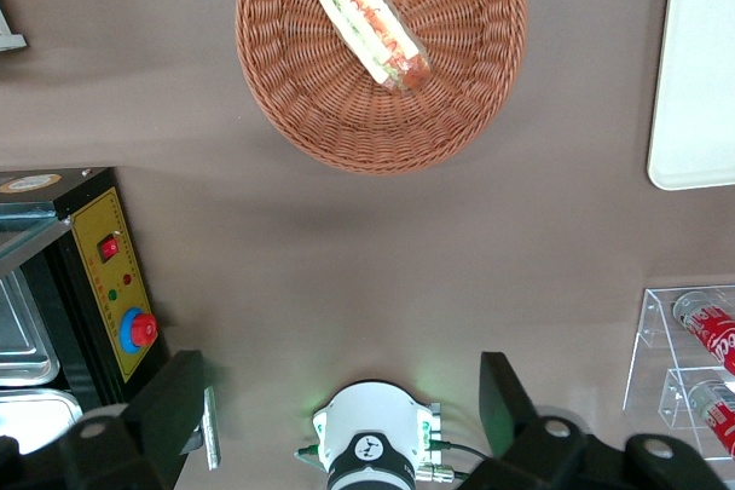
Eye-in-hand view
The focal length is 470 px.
The along-axis distance from the fingertips to the sandwich at 371,23 works out to 11.6 inches.
In the pointing direction, the distance still to close between the jaws and the round reddish-brown basket at 293,93 is 15.4 inches.
Lining my fingers up with the sandwich at 371,23 takes a sideways move of 0.2 inches to the right.
